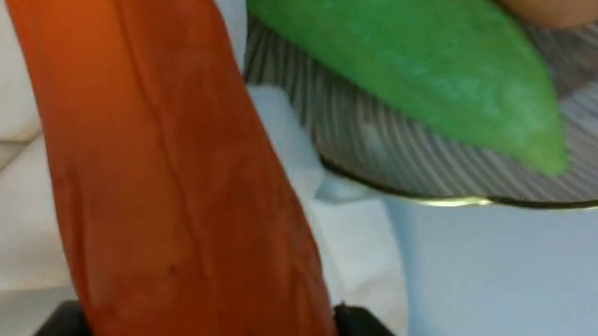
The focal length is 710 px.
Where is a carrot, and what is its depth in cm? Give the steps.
Pixel: (163, 165)
Edge pixels: (54, 195), (270, 146)
Apparent span = √((270 − 54)² + (195 − 146)²) = 221 px
Actual span ≈ 3.2 cm
Distance from the camera = focal length × actual span / apparent span = 710 × 3.2 / 221 = 10.3 cm
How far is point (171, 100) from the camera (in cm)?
9.8
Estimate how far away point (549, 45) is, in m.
0.273
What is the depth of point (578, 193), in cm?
25.1
